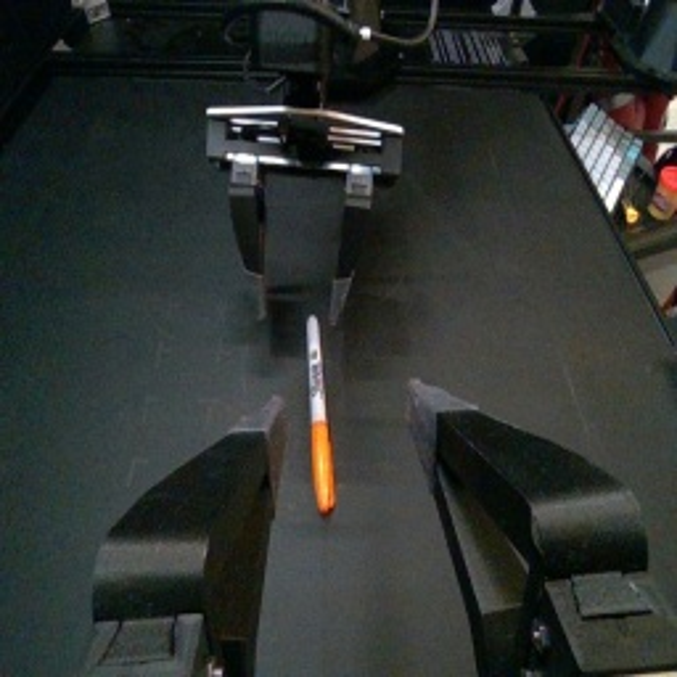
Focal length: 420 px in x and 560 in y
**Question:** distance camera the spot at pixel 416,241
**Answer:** 16.9 inches

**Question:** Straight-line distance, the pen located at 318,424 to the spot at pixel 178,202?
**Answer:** 10.2 inches

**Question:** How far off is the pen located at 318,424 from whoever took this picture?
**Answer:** 12.2 inches

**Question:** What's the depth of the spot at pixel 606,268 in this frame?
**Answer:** 16.6 inches

